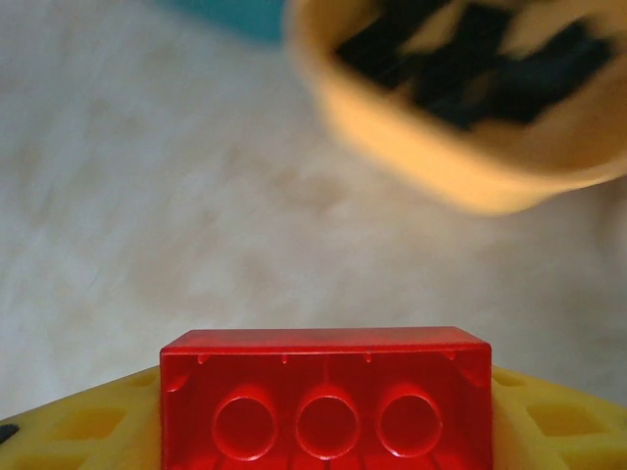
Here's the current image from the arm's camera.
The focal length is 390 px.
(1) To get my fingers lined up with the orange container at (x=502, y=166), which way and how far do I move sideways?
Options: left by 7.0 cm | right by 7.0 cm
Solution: right by 7.0 cm
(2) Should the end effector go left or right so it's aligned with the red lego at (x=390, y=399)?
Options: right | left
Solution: right
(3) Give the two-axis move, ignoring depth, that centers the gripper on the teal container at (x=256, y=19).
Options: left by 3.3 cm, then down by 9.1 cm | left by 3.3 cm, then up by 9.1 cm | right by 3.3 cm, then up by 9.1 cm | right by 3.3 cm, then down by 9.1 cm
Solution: left by 3.3 cm, then up by 9.1 cm
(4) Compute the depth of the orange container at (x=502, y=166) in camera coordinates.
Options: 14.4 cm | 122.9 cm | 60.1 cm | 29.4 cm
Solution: 14.4 cm
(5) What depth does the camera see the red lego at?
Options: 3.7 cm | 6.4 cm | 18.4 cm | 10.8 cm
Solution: 6.4 cm
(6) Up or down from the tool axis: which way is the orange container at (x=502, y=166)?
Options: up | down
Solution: up
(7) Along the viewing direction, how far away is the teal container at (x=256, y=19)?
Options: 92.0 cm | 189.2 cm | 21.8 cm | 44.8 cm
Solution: 21.8 cm
